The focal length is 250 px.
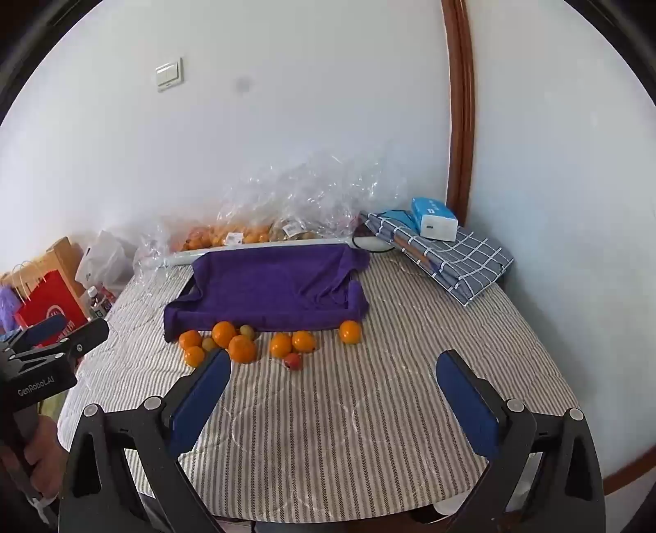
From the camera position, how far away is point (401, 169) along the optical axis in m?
0.65

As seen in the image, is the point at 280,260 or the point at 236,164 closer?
the point at 280,260

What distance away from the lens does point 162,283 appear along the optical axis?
51.5cm

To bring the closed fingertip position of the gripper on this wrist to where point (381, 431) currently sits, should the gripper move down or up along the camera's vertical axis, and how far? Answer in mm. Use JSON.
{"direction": "down", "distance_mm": 142}

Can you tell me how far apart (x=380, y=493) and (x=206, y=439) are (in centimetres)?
21.4

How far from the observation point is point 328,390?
0.997 ft

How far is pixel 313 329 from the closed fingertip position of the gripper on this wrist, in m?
0.26

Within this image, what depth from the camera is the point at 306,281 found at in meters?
0.47

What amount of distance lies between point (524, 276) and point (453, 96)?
1.716 ft

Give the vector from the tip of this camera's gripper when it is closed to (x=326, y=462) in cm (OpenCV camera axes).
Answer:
(-0.8, 16.6, 9.6)

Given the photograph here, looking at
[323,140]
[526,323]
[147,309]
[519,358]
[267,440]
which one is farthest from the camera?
[323,140]

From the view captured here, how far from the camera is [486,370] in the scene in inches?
11.76

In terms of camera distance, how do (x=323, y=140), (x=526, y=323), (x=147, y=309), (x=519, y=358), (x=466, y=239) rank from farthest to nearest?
1. (x=323, y=140)
2. (x=466, y=239)
3. (x=147, y=309)
4. (x=526, y=323)
5. (x=519, y=358)

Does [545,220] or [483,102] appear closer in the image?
[545,220]

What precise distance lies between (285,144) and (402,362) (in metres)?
0.58

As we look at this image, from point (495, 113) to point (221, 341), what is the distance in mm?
767

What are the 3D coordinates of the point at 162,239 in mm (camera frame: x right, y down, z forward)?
(-407, -95, 501)

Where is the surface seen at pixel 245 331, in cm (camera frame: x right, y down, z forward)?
(-13.4, 8.0, 36.8)

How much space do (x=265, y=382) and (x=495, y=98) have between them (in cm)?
77.1

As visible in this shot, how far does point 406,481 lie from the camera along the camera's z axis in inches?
7.80

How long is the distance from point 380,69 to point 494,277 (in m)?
0.58

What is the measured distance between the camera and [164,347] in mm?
362

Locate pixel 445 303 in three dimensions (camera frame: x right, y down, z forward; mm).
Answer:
(201, 43, 421)

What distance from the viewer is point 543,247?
1.269 feet

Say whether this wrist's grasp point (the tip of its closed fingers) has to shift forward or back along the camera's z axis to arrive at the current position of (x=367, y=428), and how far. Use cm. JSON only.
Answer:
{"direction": "forward", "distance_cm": 12.8}

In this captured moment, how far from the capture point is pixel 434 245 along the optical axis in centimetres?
51.6

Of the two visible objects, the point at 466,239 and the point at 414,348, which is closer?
the point at 414,348
